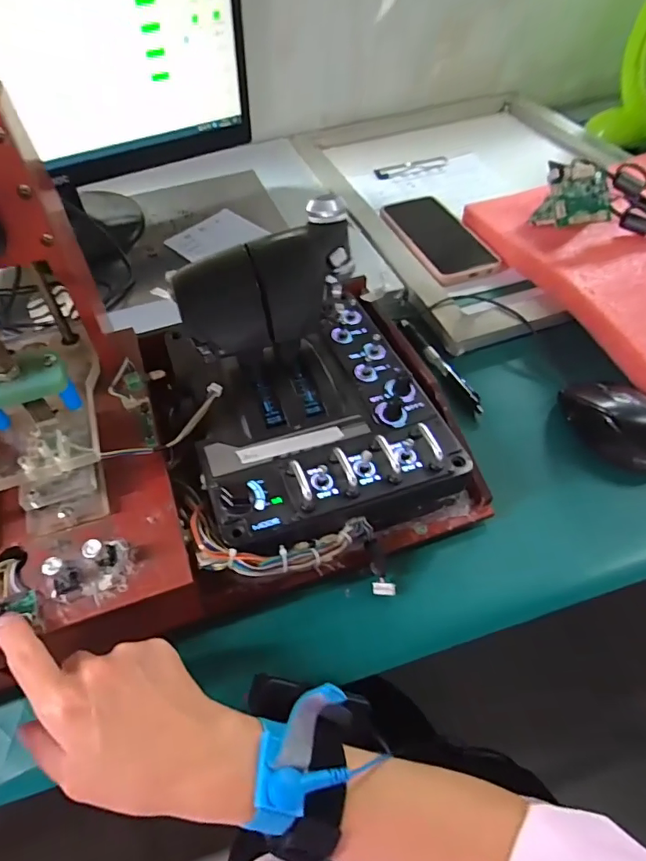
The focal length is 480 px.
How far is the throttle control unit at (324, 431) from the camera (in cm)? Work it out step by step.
Opposite edges: (223, 250), (389, 581)
Real size across the view ≈ 28.8 cm
Size in pixels = √((389 − 223)² + (581 − 250)²) = 370 px
Distance from the camera = focal length × real size ÷ size in pixels = 480 × 28.8 ÷ 370 = 37.4 cm
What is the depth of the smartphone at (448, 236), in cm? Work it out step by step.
Opposite edges: (381, 209), (500, 267)
Real size across the view ≈ 16.6 cm
Size in pixels = √((500 − 381)² + (267 − 209)²) = 132 px
Distance from the camera = focal length × real size ÷ size in pixels = 480 × 16.6 ÷ 132 = 60.4 cm
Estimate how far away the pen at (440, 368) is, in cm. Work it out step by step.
Opposite edges: (398, 320), (482, 413)
Real size across the view ≈ 12.5 cm
Size in pixels = √((482 − 398)² + (413 − 320)²) = 125 px
Distance from the camera = focal length × real size ÷ size in pixels = 480 × 12.5 ÷ 125 = 48.0 cm
